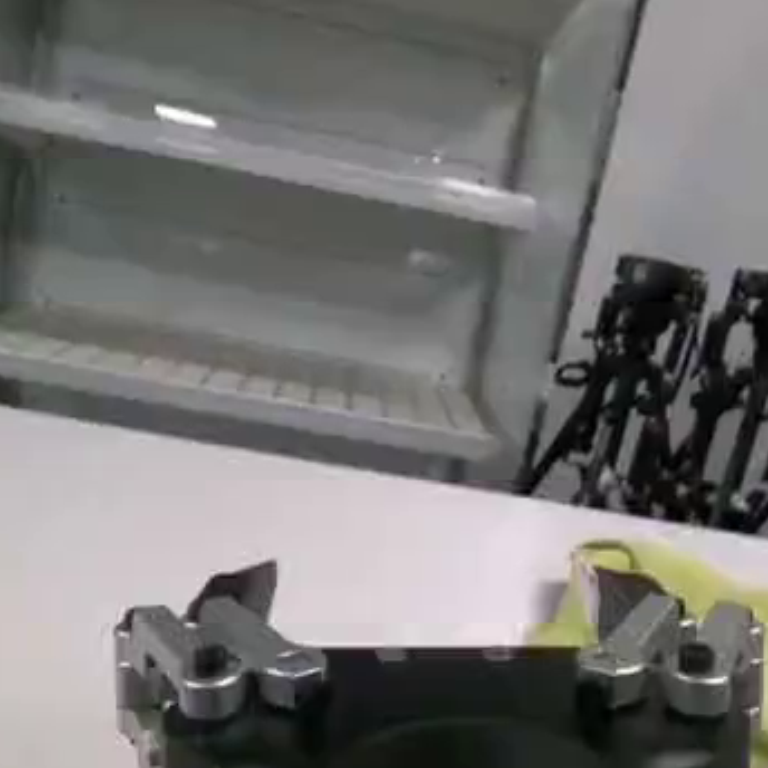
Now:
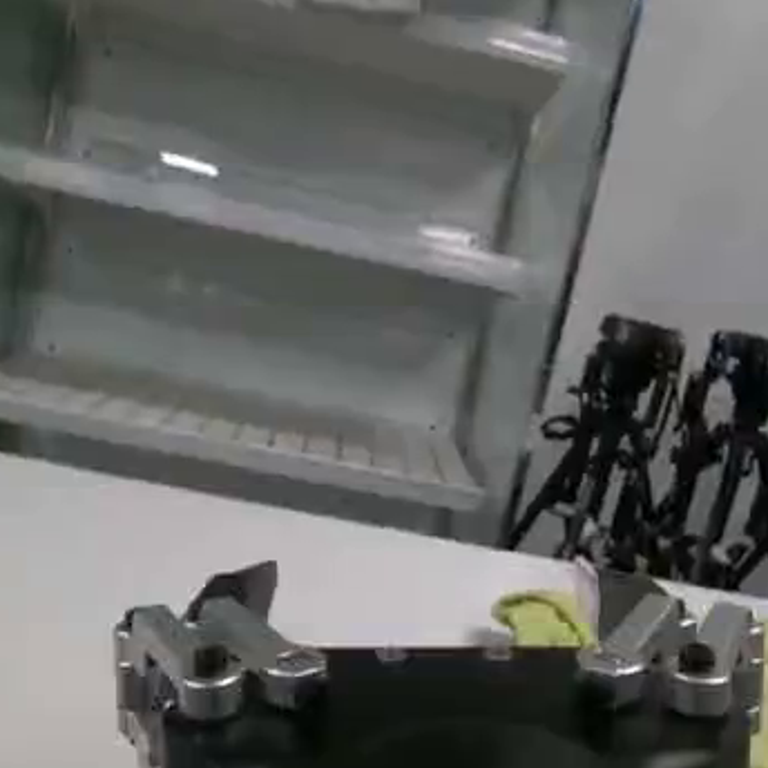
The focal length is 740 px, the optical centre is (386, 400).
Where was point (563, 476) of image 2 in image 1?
[578, 424]
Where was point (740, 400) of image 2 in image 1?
[760, 343]
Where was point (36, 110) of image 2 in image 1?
[19, 49]
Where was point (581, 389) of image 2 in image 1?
[596, 334]
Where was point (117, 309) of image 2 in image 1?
[113, 259]
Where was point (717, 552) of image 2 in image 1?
[736, 499]
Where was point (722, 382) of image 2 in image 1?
[742, 324]
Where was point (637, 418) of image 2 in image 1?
[655, 362]
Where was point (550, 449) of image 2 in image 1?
[564, 396]
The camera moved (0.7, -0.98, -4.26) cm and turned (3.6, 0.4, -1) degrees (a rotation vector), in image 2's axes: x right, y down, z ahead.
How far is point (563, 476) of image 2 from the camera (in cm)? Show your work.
Same point in image 1: (578, 424)
Lens distortion: small
Without the rotation = (578, 424) rotated by (-3.6, -0.4, 1) degrees = (572, 474)
Parallax in x = 572 − 563 = 9 px, too small to triangulate
Estimated depth ≈ 144.5 cm
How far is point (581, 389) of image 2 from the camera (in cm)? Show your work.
Same point in image 1: (596, 334)
Lens distortion: small
Without the rotation = (596, 334) rotated by (-3.6, -0.4, 1) degrees = (590, 384)
Parallax in x = 590 − 581 = 9 px, too small to triangulate
Estimated depth ≈ 142.9 cm
